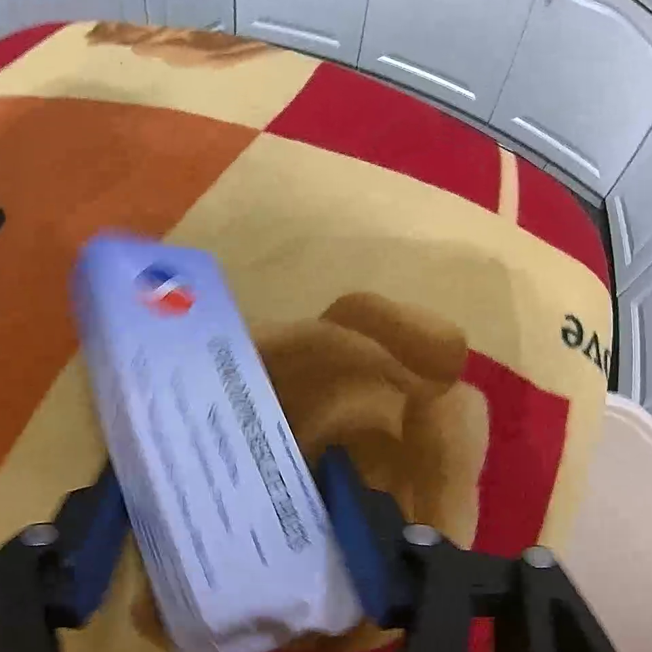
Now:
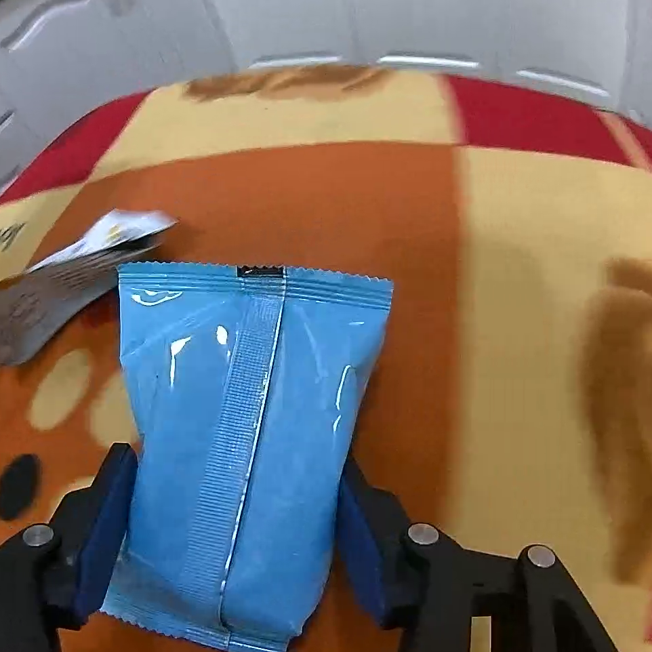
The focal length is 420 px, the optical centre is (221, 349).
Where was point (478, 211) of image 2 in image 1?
[213, 197]
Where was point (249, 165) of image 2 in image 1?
[62, 114]
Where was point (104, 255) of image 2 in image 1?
out of view
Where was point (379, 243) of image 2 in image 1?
[92, 207]
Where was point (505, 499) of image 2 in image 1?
[47, 474]
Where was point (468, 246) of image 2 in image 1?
[170, 229]
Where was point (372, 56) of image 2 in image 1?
[371, 52]
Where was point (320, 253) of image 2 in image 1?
[43, 205]
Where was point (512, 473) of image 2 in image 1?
[64, 453]
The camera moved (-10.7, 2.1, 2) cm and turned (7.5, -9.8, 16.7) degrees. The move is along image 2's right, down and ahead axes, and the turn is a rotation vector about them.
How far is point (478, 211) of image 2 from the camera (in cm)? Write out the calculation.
In image 1: (213, 197)
Lens distortion: too large to triangulate
Depth by eye ≈ 15.8 cm
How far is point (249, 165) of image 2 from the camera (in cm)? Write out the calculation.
In image 1: (62, 114)
Lens distortion: too large to triangulate
Depth by eye ≈ 22.4 cm
